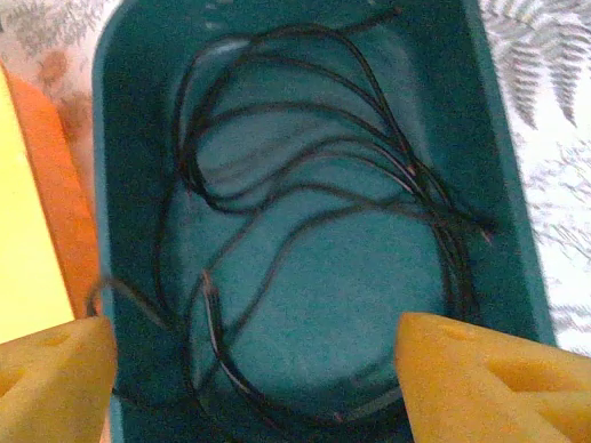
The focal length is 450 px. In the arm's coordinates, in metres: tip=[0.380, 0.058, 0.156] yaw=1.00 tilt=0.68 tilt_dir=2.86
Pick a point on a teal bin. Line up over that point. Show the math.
Teal bin: pixel (319, 340)
Spot straight below the gripper: (316, 294)
Gap right in the picture ≈ 0.000 m
Gap up in the picture ≈ -0.022 m
Picture right, in the arm's axes = (cos(yaw), sin(yaw)) = (cos(1.00), sin(1.00)) = (0.540, 0.841)
Picture up, in the arm's axes = (-sin(yaw), cos(yaw)) = (-0.841, 0.540)
Move = gap right × picture right + gap up × picture up = 0.000 × (0.540, 0.841) + (-0.022) × (-0.841, 0.540) = (0.019, -0.012) m
Goal = tip + move = (0.380, 0.058) + (0.019, -0.012) = (0.399, 0.046) m
Distance to move = √(0.019² + (-0.012)²) = 0.022 m
Lined up already (within 0.02 m)? 0.022 ≥ 0.02, so no
